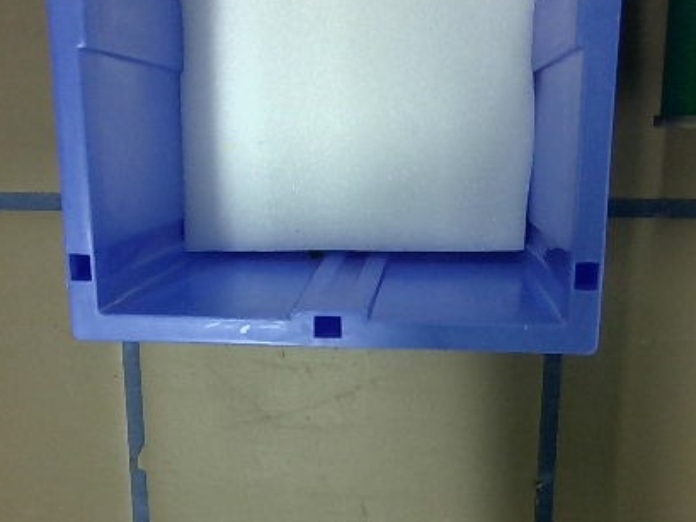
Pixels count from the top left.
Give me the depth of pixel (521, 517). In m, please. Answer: 0.417 m
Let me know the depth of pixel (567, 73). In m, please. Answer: 0.288 m
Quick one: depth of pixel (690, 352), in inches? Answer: 15.4 in
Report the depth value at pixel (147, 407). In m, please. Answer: 0.431 m
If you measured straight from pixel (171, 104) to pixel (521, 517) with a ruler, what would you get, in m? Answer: 0.277 m
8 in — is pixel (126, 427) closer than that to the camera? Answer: no
